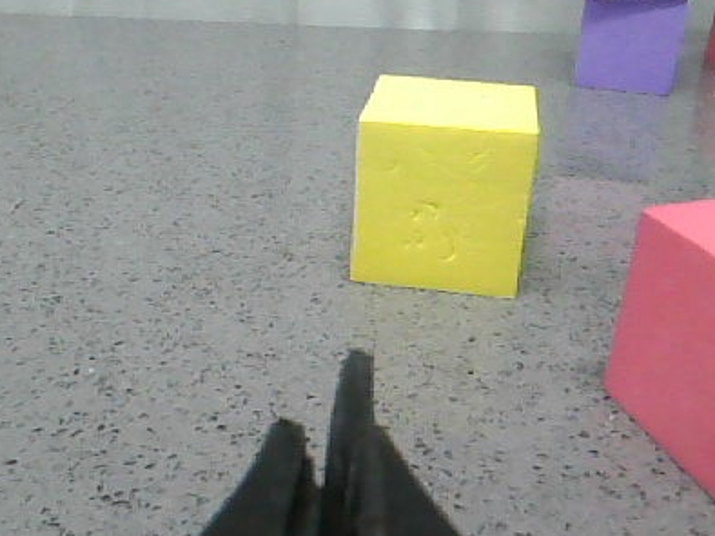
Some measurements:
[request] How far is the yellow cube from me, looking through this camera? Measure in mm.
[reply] 303
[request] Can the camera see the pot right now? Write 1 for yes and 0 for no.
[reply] 0
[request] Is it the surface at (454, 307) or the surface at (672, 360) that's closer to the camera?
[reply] surface at (672, 360)
